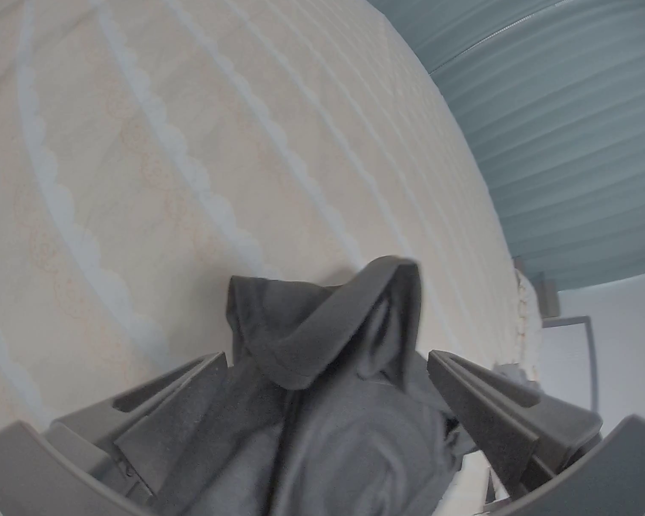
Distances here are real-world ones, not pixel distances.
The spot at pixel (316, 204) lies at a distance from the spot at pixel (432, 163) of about 13 inches.
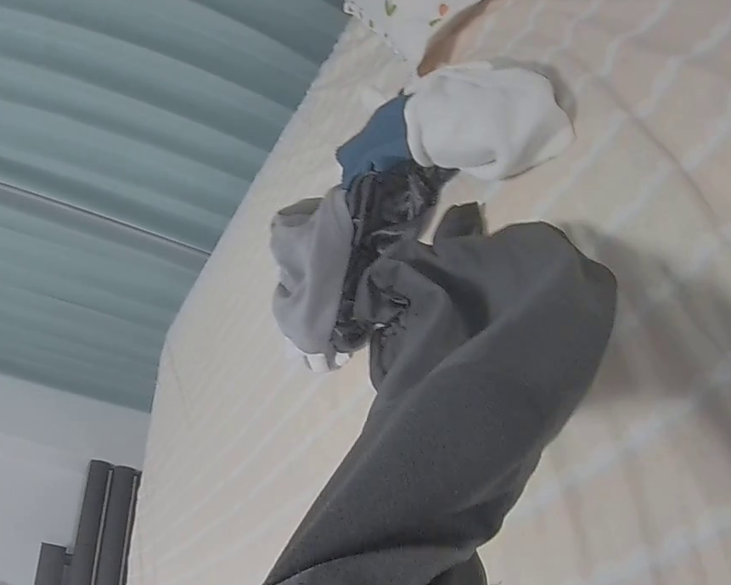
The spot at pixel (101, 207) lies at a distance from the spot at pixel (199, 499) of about 58 inches.
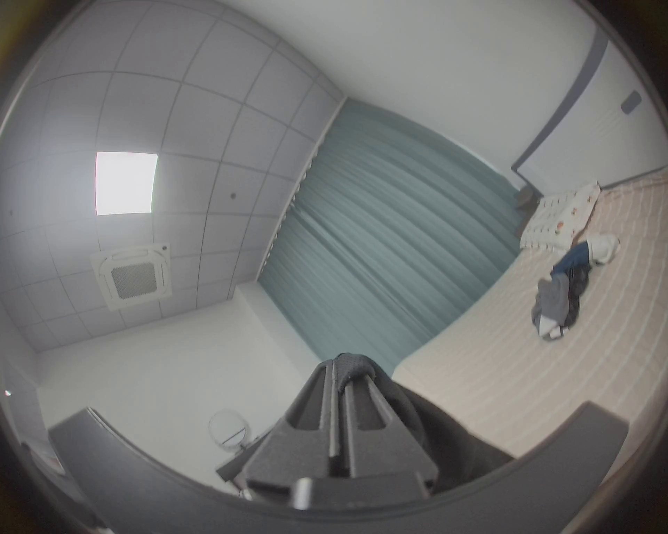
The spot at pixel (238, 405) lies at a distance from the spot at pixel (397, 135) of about 157 inches.
